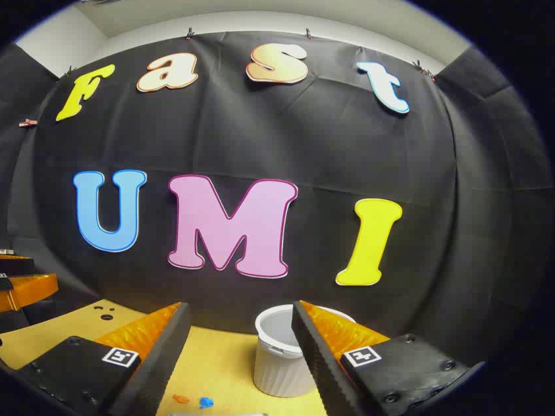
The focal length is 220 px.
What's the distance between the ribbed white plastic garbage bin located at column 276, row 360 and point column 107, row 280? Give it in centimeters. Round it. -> The ribbed white plastic garbage bin located at column 276, row 360 and point column 107, row 280 sit about 66 cm from each other.
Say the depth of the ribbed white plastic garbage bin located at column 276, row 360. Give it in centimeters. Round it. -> Along the camera's viewing axis, the ribbed white plastic garbage bin located at column 276, row 360 is 29 cm out.
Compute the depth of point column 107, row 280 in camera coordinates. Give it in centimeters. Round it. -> Seen from the camera, point column 107, row 280 lies at a depth of 53 cm.
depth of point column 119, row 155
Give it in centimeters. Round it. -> The estimated depth of point column 119, row 155 from the camera is 48 cm.
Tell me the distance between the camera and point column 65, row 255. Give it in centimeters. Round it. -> The estimated depth of point column 65, row 255 from the camera is 49 cm.
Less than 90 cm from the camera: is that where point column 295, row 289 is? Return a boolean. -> true
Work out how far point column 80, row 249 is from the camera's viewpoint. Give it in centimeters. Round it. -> The distance from the camera to point column 80, row 249 comes out to 50 cm.
